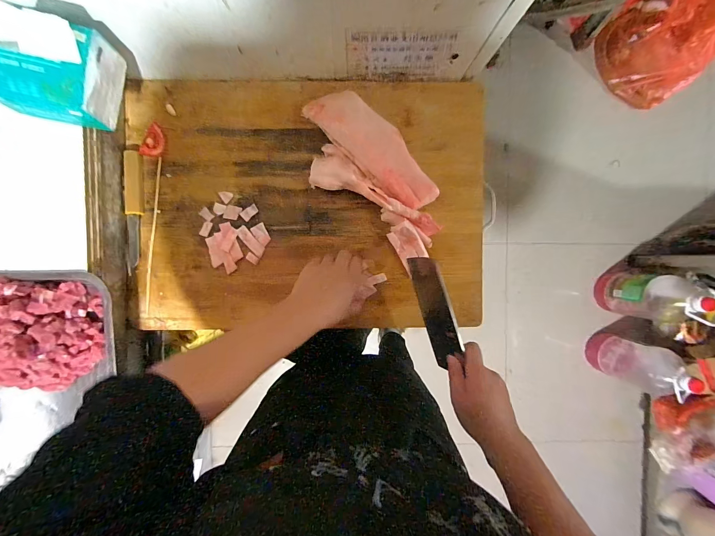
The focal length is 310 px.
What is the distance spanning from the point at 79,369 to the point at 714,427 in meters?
1.65

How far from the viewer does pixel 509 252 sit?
1.24 meters

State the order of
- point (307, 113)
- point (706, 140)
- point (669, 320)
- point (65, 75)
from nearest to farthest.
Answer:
point (65, 75) → point (307, 113) → point (669, 320) → point (706, 140)

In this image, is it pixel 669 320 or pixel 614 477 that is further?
pixel 614 477

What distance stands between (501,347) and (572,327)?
0.36 metres

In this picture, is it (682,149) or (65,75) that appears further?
(682,149)

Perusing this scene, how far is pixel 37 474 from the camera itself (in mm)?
207

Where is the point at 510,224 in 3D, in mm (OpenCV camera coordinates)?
(591, -169, 1217)

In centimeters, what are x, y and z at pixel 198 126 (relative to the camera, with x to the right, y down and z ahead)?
(-24.7, -22.0, 48.8)

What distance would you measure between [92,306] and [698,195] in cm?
195.8

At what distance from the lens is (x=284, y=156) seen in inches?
19.57

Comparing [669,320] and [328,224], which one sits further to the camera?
[669,320]

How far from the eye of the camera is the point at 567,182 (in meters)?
1.24

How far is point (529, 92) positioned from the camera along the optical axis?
4.381 ft

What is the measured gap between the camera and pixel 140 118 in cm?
49.5

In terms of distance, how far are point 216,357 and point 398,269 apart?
0.29 m

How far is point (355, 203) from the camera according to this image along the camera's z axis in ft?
1.62

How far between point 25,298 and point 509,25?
0.69 meters

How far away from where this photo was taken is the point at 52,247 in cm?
56.9

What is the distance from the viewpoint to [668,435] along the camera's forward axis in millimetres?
1026

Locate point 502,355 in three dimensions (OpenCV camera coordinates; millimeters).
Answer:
(531, 321, 1147)

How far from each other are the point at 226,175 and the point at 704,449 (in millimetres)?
1580

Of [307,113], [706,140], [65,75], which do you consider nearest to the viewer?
[65,75]
